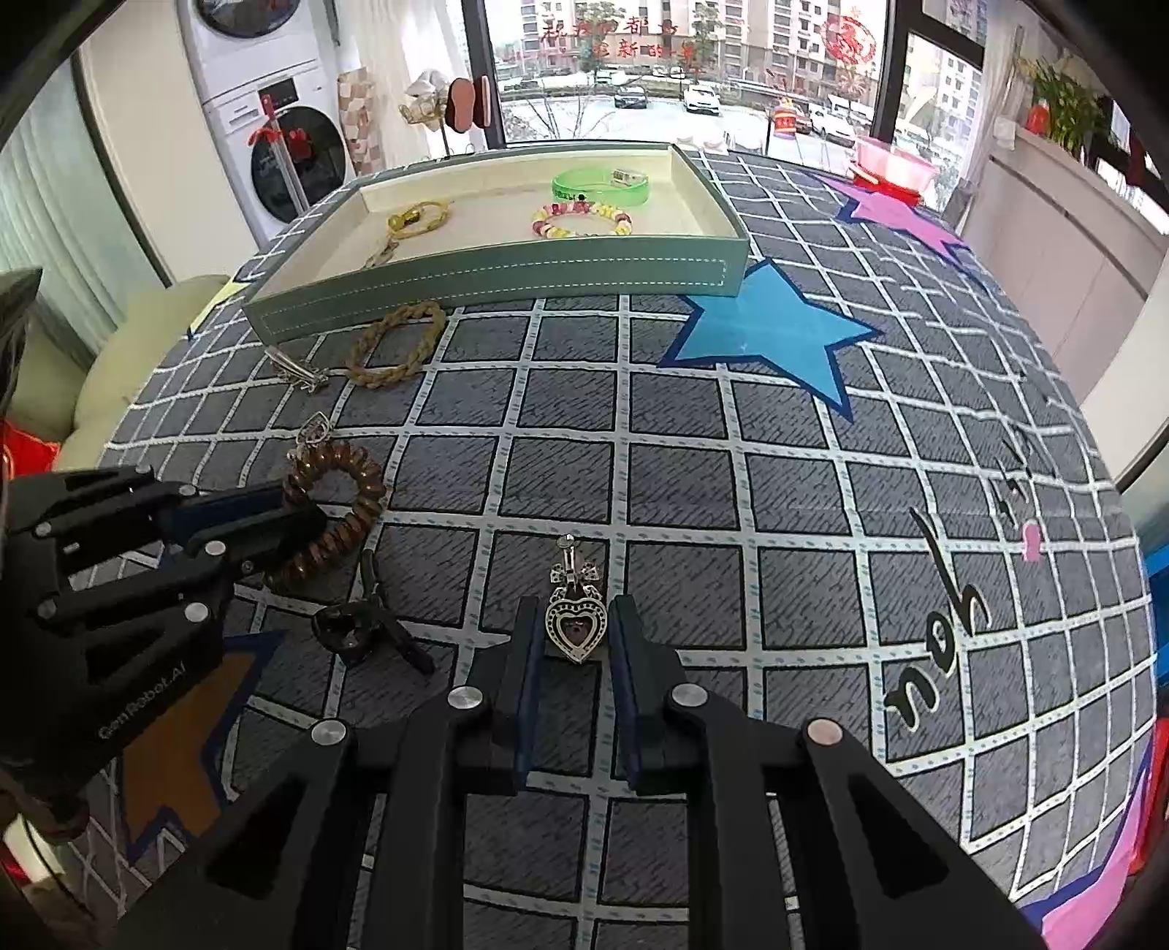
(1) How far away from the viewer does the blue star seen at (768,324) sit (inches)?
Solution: 7.8
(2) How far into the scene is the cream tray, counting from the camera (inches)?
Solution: 7.2
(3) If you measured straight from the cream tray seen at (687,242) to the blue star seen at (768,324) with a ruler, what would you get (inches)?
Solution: 2.3
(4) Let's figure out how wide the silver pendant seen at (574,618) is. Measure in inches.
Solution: 0.6
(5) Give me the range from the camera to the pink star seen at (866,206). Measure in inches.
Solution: 12.0
